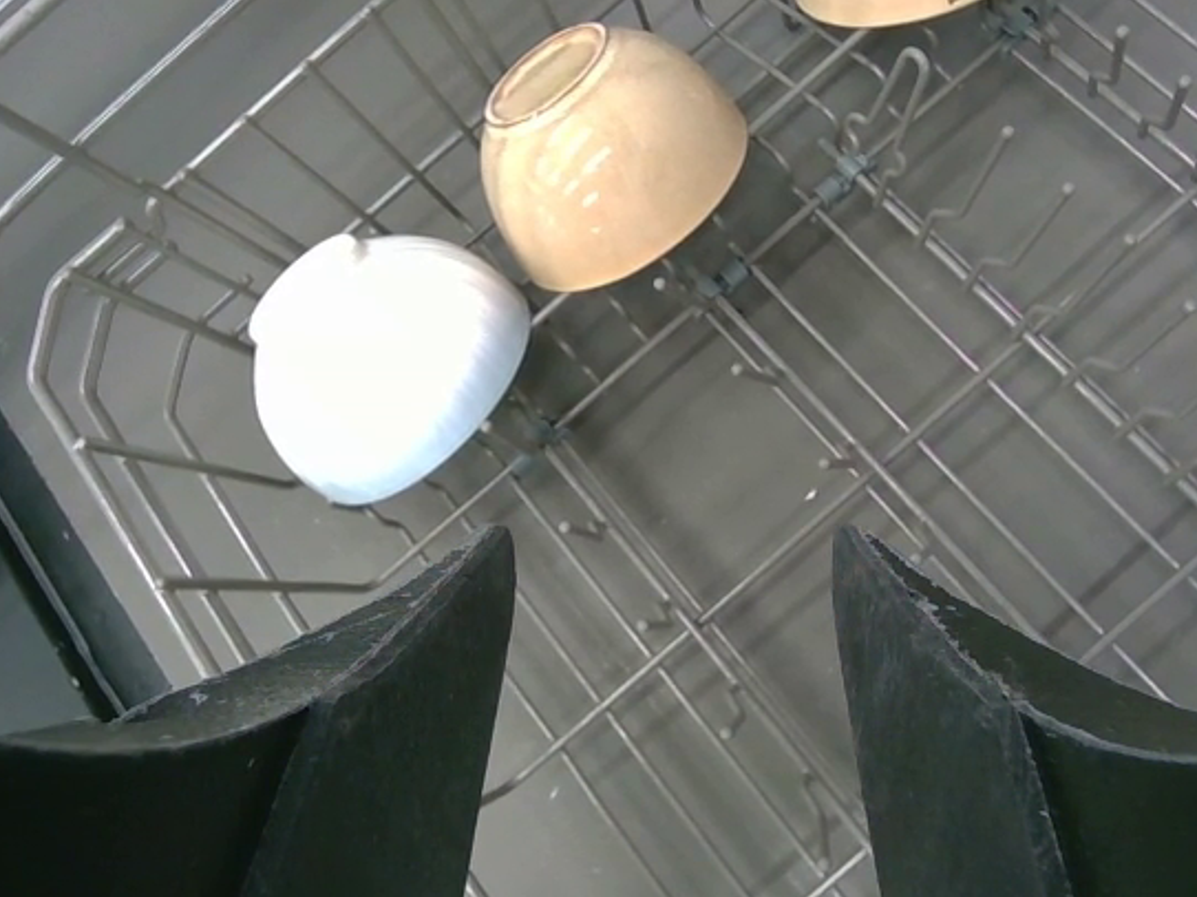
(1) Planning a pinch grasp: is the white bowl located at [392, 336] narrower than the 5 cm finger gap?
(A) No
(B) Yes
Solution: (A)
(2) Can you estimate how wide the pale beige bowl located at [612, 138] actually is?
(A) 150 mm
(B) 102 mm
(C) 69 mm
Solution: (B)
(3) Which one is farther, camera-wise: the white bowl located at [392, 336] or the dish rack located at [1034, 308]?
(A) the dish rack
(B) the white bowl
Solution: (A)
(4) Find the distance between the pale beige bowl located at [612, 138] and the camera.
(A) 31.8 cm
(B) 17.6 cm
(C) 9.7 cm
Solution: (A)
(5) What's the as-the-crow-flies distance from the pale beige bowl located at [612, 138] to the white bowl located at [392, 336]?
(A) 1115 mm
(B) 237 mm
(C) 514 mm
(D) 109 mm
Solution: (D)
